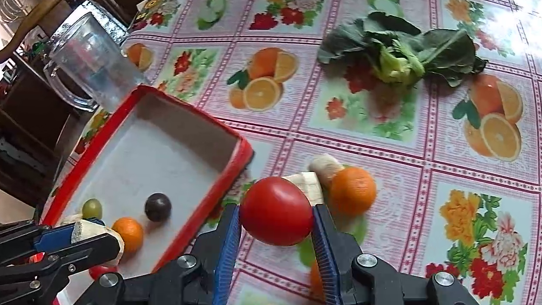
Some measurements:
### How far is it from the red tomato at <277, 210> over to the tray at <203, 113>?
0.169 m

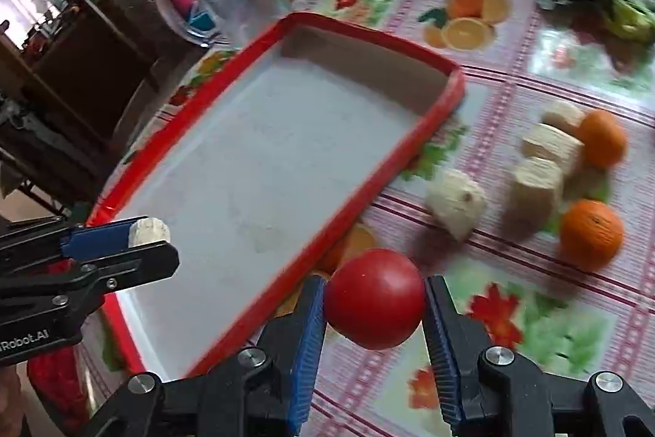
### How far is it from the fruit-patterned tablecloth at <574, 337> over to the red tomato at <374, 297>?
0.126 m

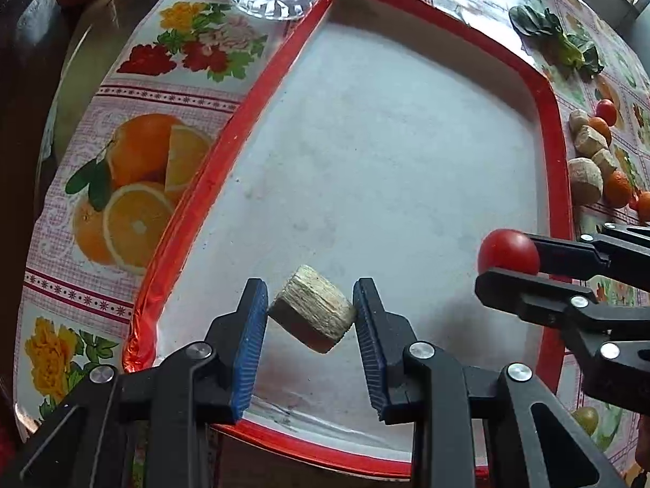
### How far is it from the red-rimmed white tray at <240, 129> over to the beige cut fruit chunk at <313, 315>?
0.093 m

